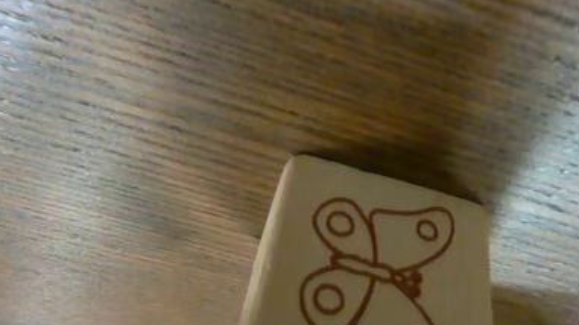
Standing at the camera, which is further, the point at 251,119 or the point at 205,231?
the point at 205,231

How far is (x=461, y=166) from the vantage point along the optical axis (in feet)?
0.213

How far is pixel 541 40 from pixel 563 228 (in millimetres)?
35

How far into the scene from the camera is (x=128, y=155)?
0.077 metres

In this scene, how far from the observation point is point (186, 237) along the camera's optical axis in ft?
0.308

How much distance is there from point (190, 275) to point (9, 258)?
4.4 centimetres

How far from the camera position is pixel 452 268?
61 mm

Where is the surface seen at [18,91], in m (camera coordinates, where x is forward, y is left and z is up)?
(0.071, 0.036, 0.009)

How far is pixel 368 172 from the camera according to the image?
0.226ft

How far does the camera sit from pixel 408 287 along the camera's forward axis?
0.058m

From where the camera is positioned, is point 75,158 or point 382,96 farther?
point 75,158

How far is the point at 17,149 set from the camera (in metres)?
0.082

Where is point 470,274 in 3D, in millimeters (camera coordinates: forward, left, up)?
(61, -24, -14)

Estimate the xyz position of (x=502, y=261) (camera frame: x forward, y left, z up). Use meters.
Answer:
(0.081, -0.037, -0.017)

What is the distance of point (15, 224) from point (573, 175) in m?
0.101

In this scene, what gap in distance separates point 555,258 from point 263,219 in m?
0.049

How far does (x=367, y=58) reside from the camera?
0.180ft

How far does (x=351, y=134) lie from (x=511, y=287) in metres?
0.048

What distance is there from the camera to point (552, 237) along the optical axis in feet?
0.240

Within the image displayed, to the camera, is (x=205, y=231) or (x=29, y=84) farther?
(x=205, y=231)

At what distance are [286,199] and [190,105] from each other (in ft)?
0.058
